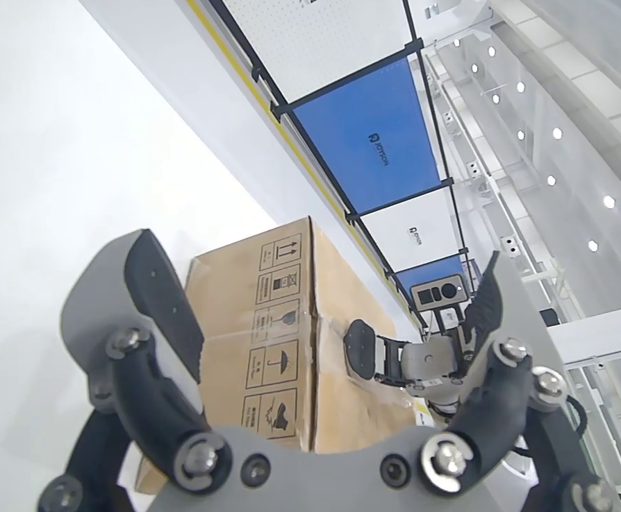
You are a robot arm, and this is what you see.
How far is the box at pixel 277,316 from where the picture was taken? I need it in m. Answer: Roughly 0.303 m.
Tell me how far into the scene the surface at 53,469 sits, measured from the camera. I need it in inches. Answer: Roughly 9.2 in.
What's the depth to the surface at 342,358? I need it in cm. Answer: Roughly 32.0 cm.
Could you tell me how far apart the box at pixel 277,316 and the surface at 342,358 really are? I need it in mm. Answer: Roughly 76 mm.
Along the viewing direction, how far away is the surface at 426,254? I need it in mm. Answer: Roughly 4079 mm.
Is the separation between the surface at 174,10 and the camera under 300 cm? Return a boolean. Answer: True
